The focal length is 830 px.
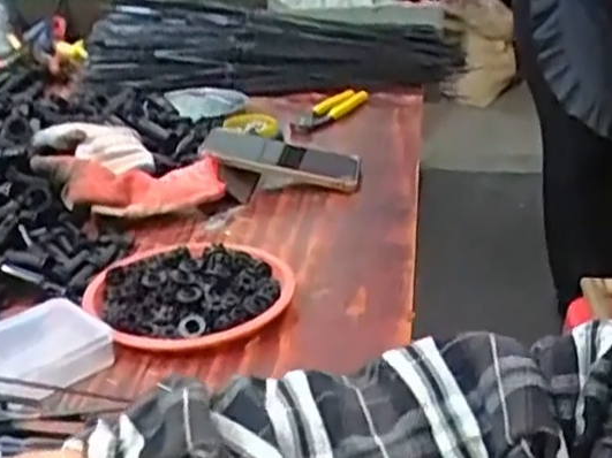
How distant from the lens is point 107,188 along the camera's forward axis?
77.9 centimetres

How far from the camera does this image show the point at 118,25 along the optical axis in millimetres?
1246

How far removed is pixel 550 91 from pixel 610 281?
392mm

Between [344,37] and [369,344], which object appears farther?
[344,37]

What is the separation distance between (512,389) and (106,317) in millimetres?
389

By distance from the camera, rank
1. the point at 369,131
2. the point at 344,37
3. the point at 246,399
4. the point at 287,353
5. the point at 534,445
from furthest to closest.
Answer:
the point at 344,37
the point at 369,131
the point at 287,353
the point at 246,399
the point at 534,445

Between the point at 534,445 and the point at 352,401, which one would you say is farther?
the point at 352,401

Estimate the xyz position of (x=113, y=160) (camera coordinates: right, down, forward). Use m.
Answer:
(-0.193, -0.069, 0.842)

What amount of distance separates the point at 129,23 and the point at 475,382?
105.3 cm

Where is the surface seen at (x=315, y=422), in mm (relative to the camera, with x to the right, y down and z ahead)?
(3, 70, 302)

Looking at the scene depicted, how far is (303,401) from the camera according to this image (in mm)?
308

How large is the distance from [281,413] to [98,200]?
0.513 metres

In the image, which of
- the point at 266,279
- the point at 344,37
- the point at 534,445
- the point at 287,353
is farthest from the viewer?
the point at 344,37

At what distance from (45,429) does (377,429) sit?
0.888 ft

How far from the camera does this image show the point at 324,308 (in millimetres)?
638

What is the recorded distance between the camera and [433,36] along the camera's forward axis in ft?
3.656

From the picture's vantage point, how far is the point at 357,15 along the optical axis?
1.066m

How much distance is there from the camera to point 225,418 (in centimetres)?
29.4

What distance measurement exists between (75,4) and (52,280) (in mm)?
848

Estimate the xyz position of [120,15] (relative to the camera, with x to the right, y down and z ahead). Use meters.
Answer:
(-0.278, -0.321, 1.261)

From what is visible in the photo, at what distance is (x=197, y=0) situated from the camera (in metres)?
1.275

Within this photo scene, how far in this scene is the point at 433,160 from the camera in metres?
2.703

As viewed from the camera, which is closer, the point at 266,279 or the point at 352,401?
the point at 352,401
